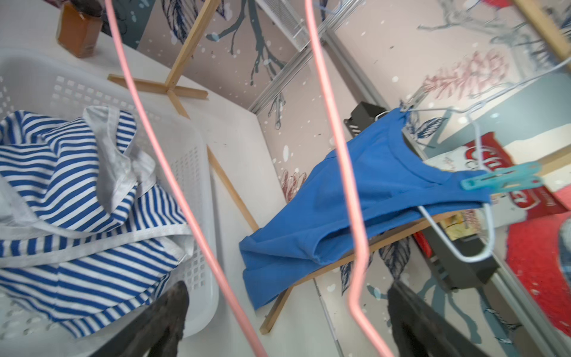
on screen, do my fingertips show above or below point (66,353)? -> In the image, the fingertips are above point (66,353).
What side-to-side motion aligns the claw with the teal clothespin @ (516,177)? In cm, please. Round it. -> Roughly 22 cm to the right for the teal clothespin @ (516,177).
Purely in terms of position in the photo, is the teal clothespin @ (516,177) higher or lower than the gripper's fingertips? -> The teal clothespin @ (516,177) is higher in the photo.
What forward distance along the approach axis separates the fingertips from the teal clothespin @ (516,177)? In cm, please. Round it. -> Around 11 cm to go.
